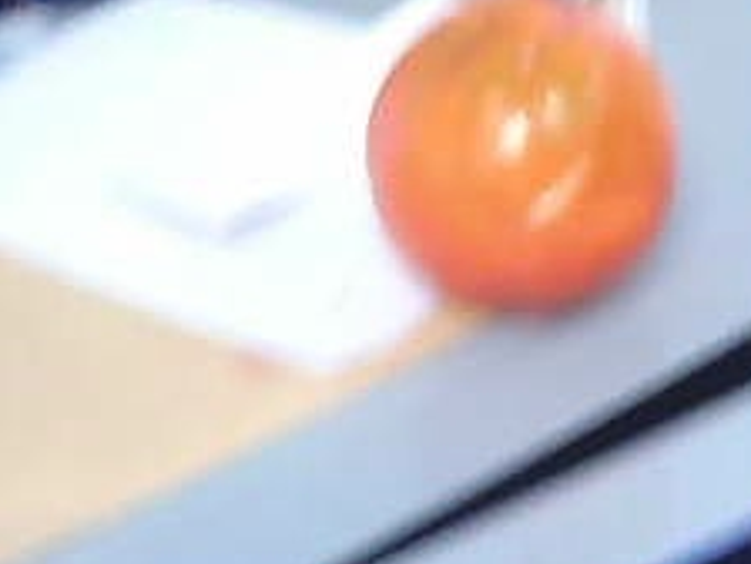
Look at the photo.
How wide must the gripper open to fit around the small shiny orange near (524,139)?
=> Maybe 0.075 m.
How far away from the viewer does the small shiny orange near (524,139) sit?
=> Approximately 0.344 m.
